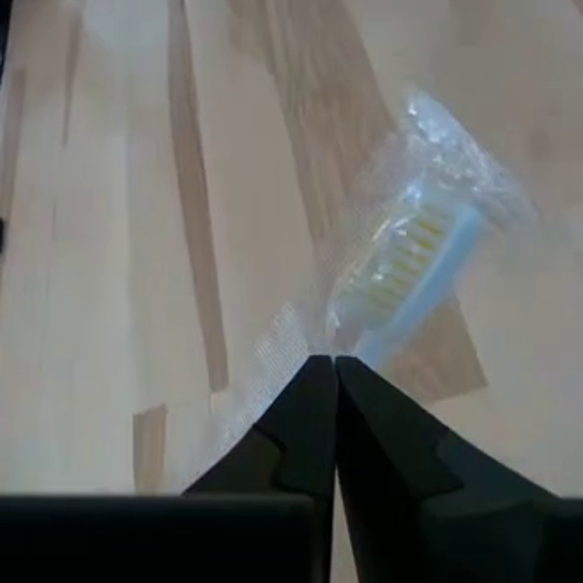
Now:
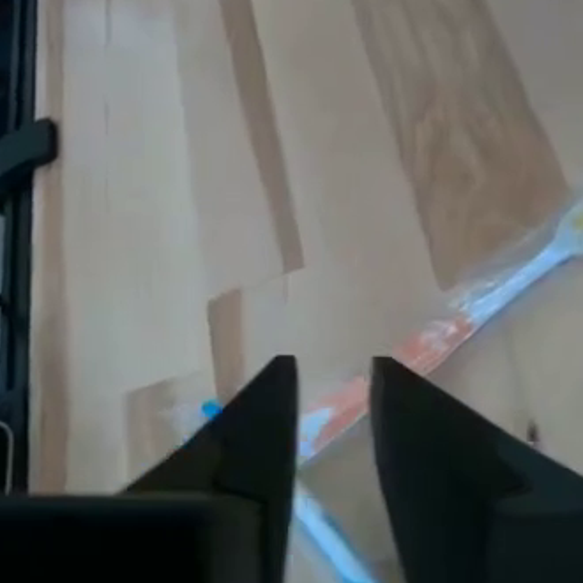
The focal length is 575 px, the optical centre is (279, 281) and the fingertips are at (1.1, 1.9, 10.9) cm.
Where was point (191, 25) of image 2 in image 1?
[142, 134]
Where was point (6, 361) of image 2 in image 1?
out of view
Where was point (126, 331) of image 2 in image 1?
[50, 437]
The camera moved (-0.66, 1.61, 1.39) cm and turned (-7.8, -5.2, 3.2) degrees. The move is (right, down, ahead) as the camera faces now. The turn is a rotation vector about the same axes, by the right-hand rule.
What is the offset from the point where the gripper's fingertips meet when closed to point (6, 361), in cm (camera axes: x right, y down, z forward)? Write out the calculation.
Match in image 1: out of view, so can't triangulate
Depth ≈ 26.9 cm
Right of the camera = (x - centre x) * depth / focal length = (6 - 279) * 26.9 / 575 = -12.8 cm
Down from the camera = (y - centre y) * depth / focal length = (361 - 281) * 26.9 / 575 = 3.7 cm
Offset = (right, down, depth) - fingertips = (-12.8, 3.7, 26.9) - (1.1, 1.9, 10.9) = (-13.9, 1.8, 16.0) cm
Between the fingers? no
